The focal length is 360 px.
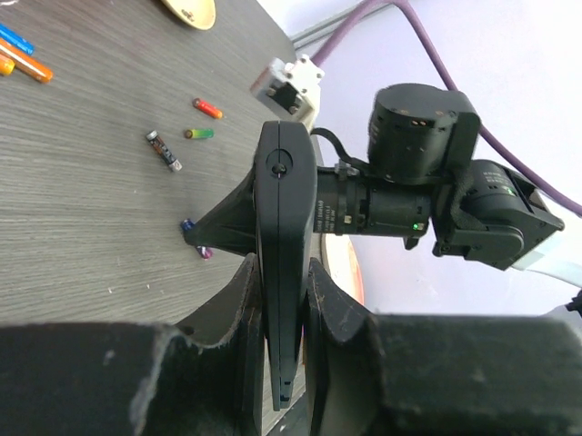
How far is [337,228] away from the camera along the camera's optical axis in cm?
28.6

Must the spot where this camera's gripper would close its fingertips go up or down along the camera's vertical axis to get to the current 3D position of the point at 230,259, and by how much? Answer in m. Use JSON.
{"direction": "down", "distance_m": 0.025}

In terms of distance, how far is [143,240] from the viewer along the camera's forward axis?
0.285 metres

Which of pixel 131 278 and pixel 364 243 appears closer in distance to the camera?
pixel 131 278

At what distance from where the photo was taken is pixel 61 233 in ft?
0.738

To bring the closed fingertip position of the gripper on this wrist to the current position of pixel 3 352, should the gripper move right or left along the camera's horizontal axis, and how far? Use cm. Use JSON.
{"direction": "left", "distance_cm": 2.3}

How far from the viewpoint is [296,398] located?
440 mm

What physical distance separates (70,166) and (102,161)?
0.028 metres

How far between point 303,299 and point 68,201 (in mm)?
210

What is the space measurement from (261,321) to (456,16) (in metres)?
0.908

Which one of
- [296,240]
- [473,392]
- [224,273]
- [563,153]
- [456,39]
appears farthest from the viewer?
[456,39]

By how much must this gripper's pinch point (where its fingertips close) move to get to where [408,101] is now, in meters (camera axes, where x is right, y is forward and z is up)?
(0.080, 0.082, 0.096)

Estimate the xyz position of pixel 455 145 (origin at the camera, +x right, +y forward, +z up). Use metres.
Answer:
(0.110, 0.240, 0.050)

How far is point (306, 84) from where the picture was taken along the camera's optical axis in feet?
0.786

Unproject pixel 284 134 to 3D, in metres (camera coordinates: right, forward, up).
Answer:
(-0.002, 0.084, 0.020)

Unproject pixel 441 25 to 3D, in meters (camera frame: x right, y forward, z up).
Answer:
(0.334, 0.788, 0.433)

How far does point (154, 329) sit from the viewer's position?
0.034m

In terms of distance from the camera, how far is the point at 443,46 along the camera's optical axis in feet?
2.576

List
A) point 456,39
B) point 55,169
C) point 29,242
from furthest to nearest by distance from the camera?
1. point 456,39
2. point 55,169
3. point 29,242

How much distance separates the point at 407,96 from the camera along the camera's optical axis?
0.236m

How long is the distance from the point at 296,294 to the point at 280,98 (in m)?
0.179

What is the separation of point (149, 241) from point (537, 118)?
2.559 feet

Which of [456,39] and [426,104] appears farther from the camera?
[456,39]

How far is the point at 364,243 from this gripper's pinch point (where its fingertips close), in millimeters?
720

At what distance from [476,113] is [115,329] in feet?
0.805

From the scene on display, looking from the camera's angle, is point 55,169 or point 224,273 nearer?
point 55,169

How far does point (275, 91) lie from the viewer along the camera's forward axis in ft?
0.777
